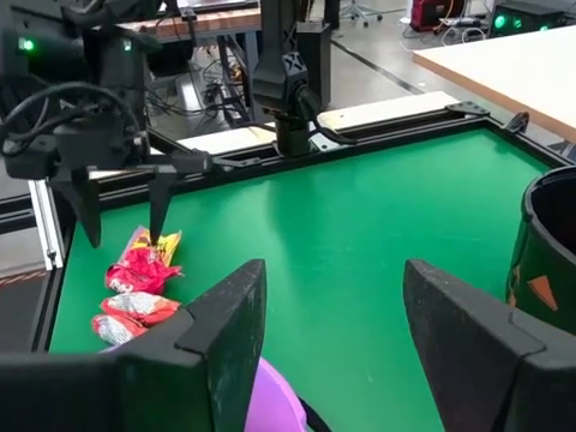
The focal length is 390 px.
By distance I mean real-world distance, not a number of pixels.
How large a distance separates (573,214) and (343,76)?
3156mm

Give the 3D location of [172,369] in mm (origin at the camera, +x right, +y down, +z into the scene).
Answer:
(-16, 21, 53)

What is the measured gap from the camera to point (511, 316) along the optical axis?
0.071 m

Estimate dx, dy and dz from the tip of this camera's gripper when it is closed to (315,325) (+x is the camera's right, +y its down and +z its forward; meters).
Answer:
(0.015, 0.096, 0.293)

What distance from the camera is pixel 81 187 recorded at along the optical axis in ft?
1.256

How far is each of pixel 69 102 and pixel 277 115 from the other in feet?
1.089

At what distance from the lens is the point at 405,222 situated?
0.521 m

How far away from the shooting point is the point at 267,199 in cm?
58.4

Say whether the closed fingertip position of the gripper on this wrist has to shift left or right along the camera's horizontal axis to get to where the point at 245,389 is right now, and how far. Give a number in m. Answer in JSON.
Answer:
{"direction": "left", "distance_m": 0.023}

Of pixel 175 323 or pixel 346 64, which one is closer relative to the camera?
pixel 175 323

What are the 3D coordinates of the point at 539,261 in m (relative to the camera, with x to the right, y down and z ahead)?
(0.198, 0.035, 0.299)

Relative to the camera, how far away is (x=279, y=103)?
1.894 ft

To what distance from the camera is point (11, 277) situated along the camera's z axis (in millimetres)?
1559

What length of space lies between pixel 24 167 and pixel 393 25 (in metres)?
4.875

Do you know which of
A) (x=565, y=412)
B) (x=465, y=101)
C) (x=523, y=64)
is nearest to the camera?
(x=565, y=412)

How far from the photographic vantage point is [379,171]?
0.624 meters

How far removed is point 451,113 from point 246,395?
75.9cm

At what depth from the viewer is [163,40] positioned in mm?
1720

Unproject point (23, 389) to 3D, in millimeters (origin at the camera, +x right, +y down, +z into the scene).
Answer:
(-24, 16, 35)

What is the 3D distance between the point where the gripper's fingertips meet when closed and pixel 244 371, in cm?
3.7

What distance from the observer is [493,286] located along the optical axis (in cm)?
42.5

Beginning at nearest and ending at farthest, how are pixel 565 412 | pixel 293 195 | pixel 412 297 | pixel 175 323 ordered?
pixel 565 412 → pixel 175 323 → pixel 412 297 → pixel 293 195

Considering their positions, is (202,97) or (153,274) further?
(202,97)

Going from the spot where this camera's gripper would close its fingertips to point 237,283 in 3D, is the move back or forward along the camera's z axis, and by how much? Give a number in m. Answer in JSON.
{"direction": "back", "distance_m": 0.020}

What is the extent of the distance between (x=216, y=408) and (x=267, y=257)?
0.422 metres

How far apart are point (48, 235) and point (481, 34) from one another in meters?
4.225
